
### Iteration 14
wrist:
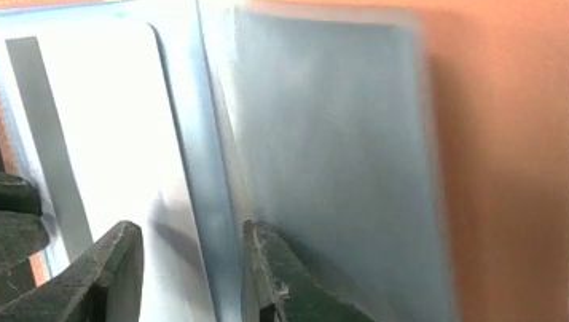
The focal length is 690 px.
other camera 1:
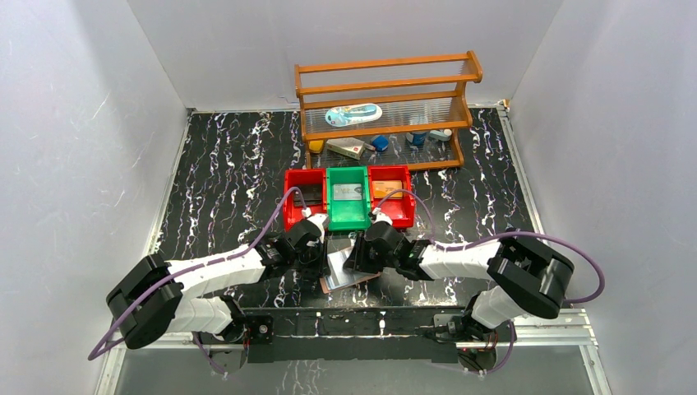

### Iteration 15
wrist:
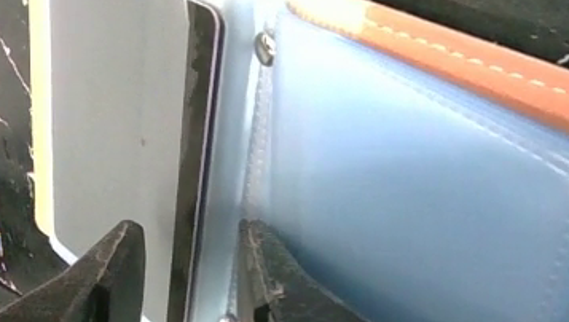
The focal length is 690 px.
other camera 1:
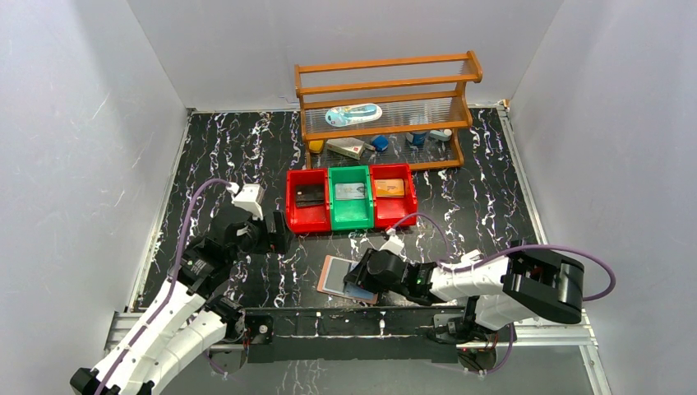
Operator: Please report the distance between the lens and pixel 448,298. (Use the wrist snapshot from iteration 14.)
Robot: 12.1 centimetres
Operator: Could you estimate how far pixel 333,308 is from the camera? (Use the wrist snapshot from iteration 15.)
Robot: 9.5 centimetres

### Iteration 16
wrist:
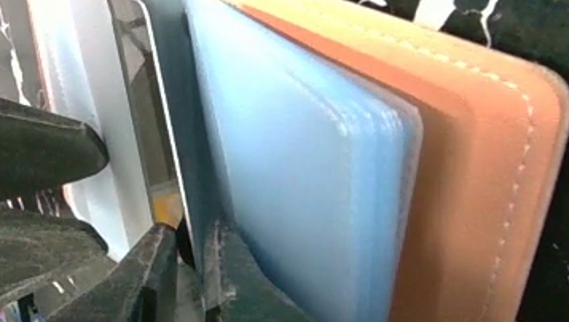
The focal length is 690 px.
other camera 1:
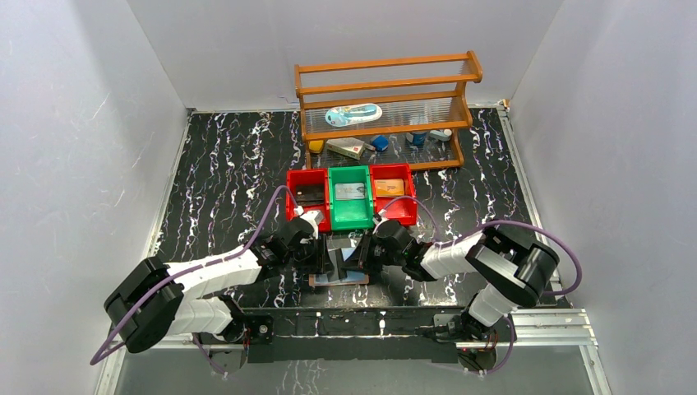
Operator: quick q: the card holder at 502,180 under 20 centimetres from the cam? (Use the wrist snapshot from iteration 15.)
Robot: Yep
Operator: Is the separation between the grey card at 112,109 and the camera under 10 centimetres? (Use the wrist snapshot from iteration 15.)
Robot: Nope
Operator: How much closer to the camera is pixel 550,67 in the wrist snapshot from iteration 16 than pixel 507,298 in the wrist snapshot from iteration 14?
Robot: 2.7 centimetres
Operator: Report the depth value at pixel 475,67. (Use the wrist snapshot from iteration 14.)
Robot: 10.8 centimetres
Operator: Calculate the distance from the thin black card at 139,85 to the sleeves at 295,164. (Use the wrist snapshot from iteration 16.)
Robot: 5.6 centimetres
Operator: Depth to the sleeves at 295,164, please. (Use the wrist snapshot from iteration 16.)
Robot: 10.7 centimetres
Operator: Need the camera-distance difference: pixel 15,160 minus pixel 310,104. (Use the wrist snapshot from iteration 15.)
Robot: 10.0 centimetres
